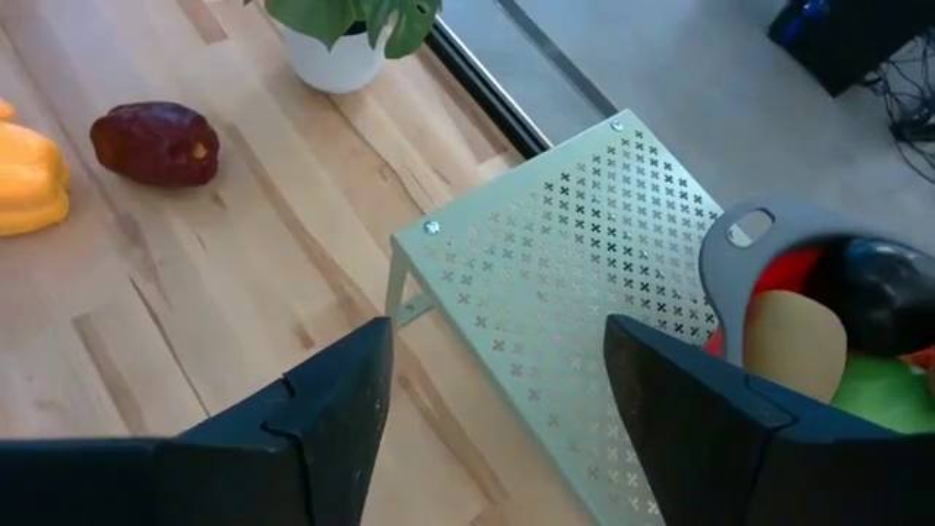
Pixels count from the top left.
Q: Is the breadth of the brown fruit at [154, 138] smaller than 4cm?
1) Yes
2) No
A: 2
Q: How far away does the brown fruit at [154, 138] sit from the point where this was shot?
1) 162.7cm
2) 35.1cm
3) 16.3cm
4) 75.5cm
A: 2
